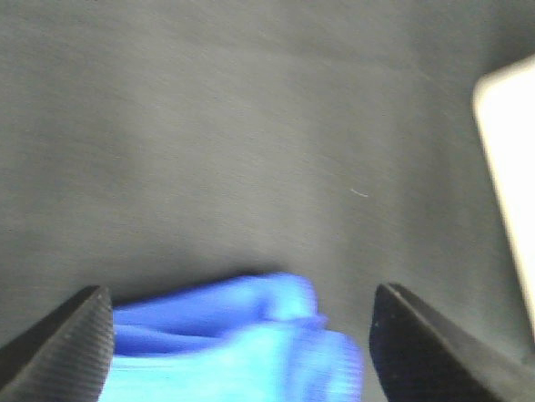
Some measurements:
### Along the approach direction, how far is the towel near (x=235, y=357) past the fingertips? Round it.
5 in

### How far above or below the gripper's pointing line is the towel in the wrist camera image? Round it.
down: 5 in

